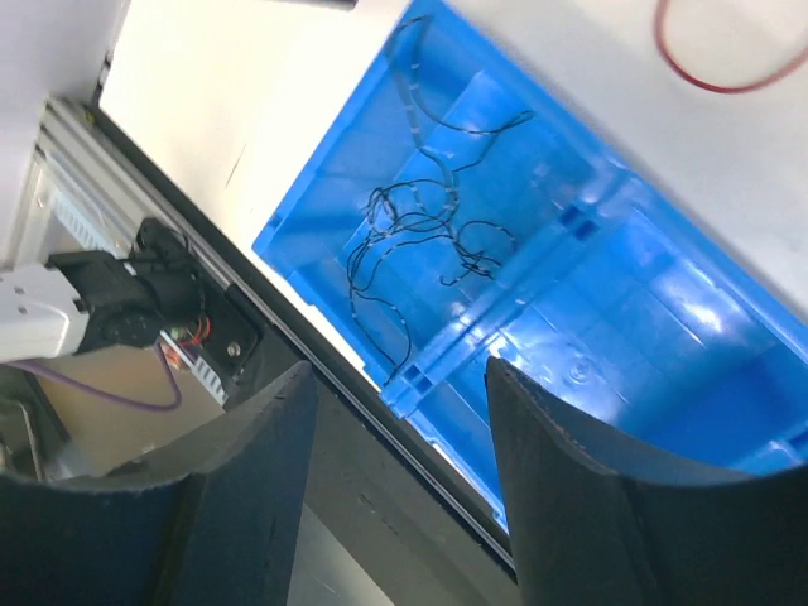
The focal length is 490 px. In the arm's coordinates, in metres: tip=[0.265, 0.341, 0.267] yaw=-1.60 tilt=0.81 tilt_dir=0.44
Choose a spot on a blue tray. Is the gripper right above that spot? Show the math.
Blue tray: at (551, 264)
Going straight down, the gripper lands at: (516, 299)
Offset right in the image ≈ 0.018 m
Offset up in the image ≈ 0.021 m
Image right, in the arm's axes = (cos(yaw), sin(yaw)) = (cos(-1.60), sin(-1.60)) = (-0.029, -1.000)
Image up, in the arm's axes = (-sin(yaw), cos(yaw)) = (1.000, -0.029)
Move = offset right × image right + offset up × image up = 0.018 × (-0.029, -1.000) + 0.021 × (1.000, -0.029) = (0.020, -0.019) m
New position = tip + move = (0.265, 0.341) + (0.020, -0.019) = (0.285, 0.322) m
Length of the move = √(0.020² + (-0.019)²) = 0.028 m
Lined up (within 0.02 m)? 0.028 ≥ 0.02, so no
